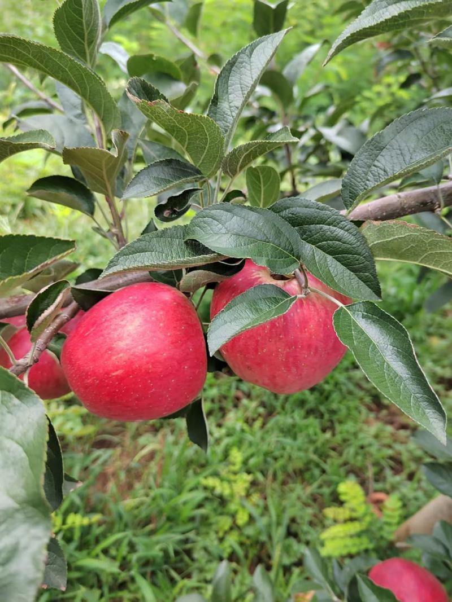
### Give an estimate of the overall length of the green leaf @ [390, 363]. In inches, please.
3.2 inches or so.

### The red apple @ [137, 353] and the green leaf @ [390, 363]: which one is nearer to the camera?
The green leaf is closer.

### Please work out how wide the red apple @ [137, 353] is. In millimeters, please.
The red apple @ [137, 353]: about 77 millimeters.

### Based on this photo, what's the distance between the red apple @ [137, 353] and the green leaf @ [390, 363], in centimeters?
My estimate is 14.4 centimeters.

